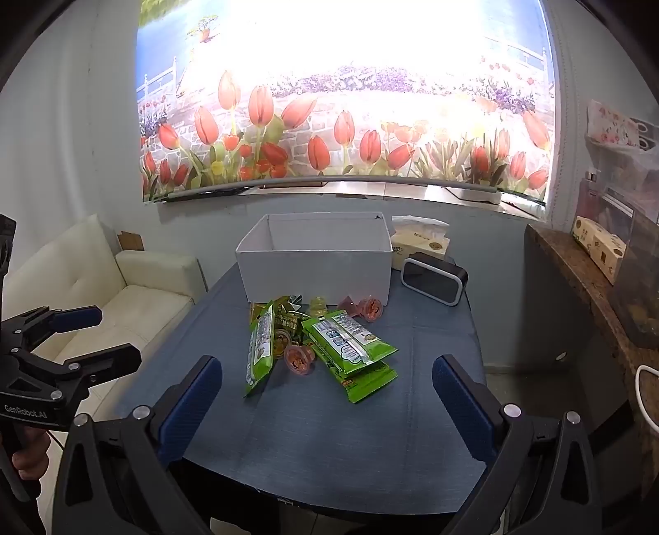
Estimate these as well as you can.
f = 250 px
From where this photo was taken, how far away is the black clock @ (x=435, y=282)? -> Around 47 cm.
is the open white box @ (x=315, y=264) closer than 80 cm to the camera
(Y/N) -> Y.
If I'm looking through this camera, how far away is the tissue box @ (x=420, y=243)? -> Around 53 cm.
Give me the depth of the blue cloth @ (x=330, y=445). -> Around 27 cm.
Tell me how far into the scene the spot at (x=261, y=471) sits, measured from the camera. -> Around 24 cm.
What's the range from the camera to the spot at (x=503, y=383)? -> Around 90 cm.
distance camera the spot at (x=301, y=489) -> Around 22 cm.
distance from camera to the spot at (x=347, y=246)? -> Around 64 cm.
